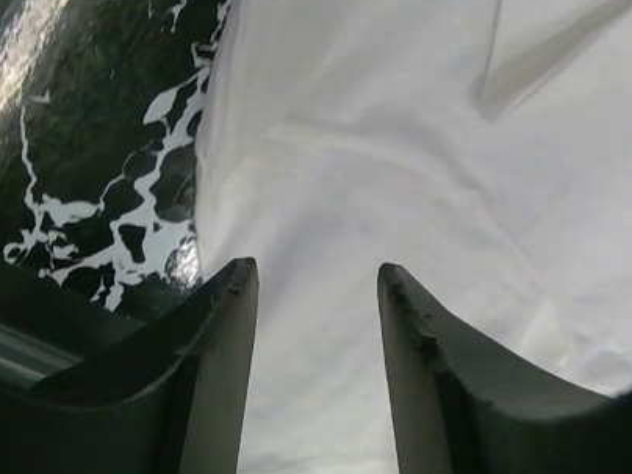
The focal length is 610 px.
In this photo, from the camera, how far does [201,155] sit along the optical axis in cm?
22.5

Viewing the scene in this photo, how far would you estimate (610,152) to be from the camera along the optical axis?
0.815 feet

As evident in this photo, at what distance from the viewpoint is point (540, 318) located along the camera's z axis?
0.924ft

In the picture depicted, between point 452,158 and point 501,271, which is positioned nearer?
point 452,158

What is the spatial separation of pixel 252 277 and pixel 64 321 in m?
0.14

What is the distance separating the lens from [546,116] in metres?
0.24

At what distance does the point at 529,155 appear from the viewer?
0.24 metres

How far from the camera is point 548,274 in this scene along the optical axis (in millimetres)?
272

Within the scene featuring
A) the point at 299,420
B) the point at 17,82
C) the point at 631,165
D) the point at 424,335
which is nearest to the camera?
the point at 424,335

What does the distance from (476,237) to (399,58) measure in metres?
0.08

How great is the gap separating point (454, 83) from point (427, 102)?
0.040ft

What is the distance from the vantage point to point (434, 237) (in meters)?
0.25

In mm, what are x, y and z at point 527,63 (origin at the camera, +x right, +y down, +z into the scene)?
(81, -66, 227)

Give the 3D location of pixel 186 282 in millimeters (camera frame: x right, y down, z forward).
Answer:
(-52, 18, 247)

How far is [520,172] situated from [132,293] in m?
0.16

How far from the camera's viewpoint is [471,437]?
2.43 inches

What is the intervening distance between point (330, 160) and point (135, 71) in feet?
0.26

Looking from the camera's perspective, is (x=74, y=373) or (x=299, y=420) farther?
(x=299, y=420)

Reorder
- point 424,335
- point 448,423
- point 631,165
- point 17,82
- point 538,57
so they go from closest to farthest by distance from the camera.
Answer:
point 448,423, point 424,335, point 17,82, point 538,57, point 631,165

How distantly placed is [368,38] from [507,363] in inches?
6.13

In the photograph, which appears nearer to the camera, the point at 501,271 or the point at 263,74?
the point at 263,74

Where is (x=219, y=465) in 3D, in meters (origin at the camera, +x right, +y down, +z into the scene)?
(-0.016, 0.038, 0.103)

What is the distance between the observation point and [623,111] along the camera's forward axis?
0.24m
